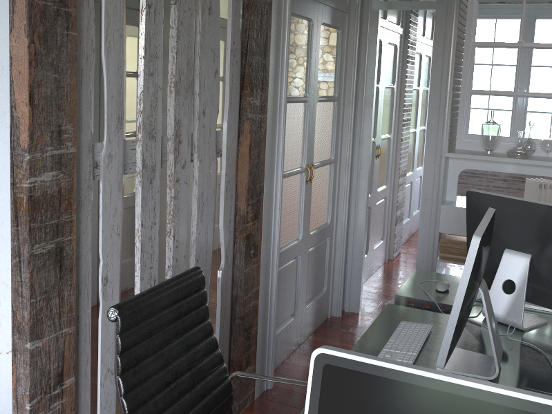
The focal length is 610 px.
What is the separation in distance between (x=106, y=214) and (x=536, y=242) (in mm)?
1563

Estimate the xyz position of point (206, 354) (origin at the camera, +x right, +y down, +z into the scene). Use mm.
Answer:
(-214, 458, 1954)

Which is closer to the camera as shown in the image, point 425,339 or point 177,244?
point 425,339

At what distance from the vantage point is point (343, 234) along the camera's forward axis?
13.9 feet

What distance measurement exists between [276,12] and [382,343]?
5.27 ft

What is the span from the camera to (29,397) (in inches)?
69.4

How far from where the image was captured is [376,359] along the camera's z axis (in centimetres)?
93

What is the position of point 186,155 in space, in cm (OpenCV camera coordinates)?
(-35, -20, 240)

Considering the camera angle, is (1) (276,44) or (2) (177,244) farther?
(1) (276,44)

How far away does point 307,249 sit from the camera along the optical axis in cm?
379

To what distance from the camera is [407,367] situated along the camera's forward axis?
2.96ft

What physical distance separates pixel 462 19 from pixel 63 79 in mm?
3029

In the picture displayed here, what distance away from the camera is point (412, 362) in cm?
199

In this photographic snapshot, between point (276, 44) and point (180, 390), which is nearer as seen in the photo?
point (180, 390)

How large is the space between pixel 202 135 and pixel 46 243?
0.92m

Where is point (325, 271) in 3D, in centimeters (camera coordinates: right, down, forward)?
(34, 43, 420)

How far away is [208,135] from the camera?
253 centimetres

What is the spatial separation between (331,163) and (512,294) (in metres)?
1.87

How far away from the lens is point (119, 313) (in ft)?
5.27

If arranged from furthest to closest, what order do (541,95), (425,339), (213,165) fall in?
(541,95), (213,165), (425,339)

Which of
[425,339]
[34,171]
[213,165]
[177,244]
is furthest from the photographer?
[213,165]

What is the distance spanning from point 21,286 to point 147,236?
0.59m

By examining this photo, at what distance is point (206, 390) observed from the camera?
1.91 m
